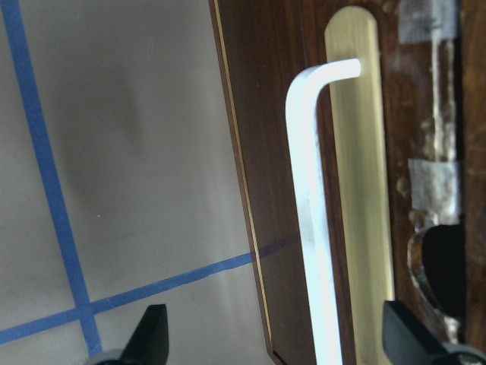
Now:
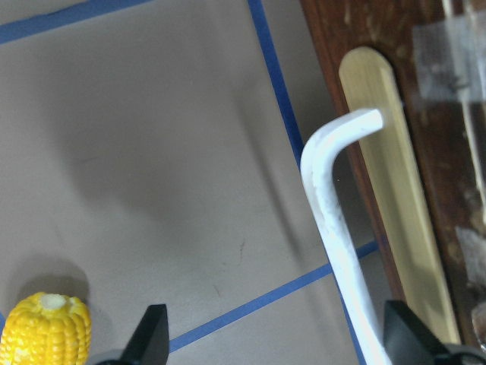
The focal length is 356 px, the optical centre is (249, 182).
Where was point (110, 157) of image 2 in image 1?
out of view
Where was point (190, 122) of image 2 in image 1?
out of view
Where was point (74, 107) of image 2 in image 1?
out of view
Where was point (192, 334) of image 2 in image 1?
out of view
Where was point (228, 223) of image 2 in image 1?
out of view
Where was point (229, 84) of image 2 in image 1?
out of view
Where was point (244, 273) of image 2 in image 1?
out of view
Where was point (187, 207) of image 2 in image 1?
out of view
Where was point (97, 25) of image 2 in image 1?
out of view
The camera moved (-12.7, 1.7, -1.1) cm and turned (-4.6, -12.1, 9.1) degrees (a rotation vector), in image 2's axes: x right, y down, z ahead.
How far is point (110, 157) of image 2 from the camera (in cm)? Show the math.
Same point in image 1: out of view, so can't triangulate
Depth: about 25.1 cm
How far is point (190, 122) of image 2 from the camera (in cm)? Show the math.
Same point in image 1: out of view, so can't triangulate
Depth: about 26.2 cm
